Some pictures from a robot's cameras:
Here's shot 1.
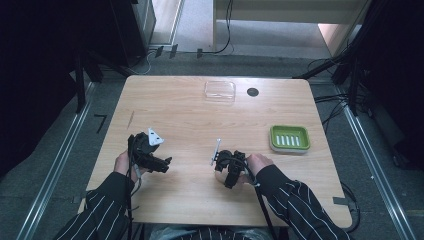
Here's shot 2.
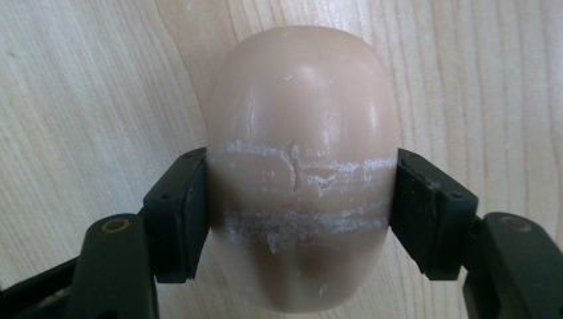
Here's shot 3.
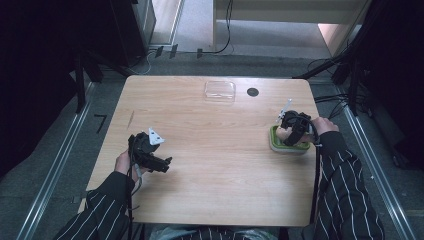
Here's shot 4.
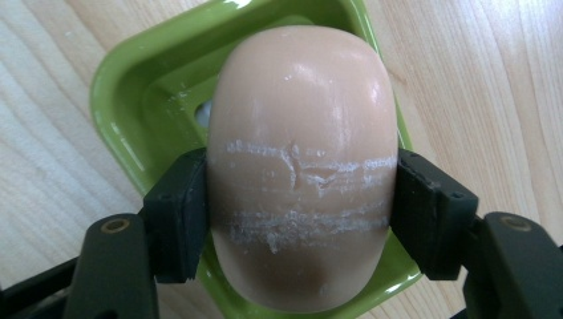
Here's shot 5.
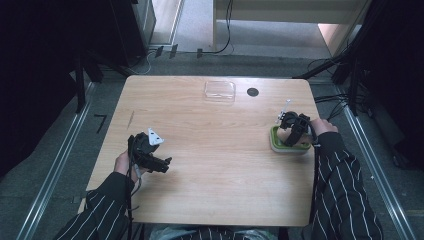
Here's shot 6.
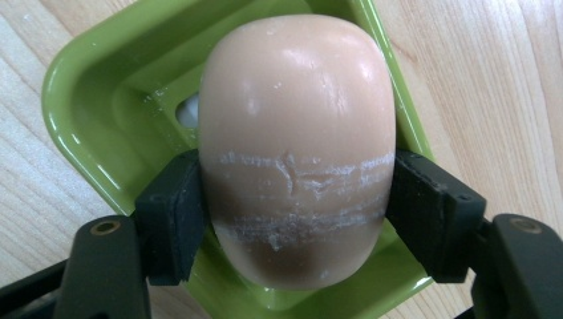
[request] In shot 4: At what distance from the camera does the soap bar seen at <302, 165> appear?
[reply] 0.071 m
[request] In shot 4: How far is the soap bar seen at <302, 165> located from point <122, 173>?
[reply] 0.088 m
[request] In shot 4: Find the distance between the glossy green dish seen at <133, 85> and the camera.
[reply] 0.092 m
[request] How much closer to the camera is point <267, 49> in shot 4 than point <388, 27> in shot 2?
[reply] 0.023 m
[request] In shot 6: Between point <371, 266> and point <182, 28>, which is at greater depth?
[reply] point <371, 266>
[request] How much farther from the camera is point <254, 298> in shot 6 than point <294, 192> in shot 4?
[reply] 0.032 m
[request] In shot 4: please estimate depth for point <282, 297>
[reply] 0.082 m
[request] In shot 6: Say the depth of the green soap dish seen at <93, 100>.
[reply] 0.081 m
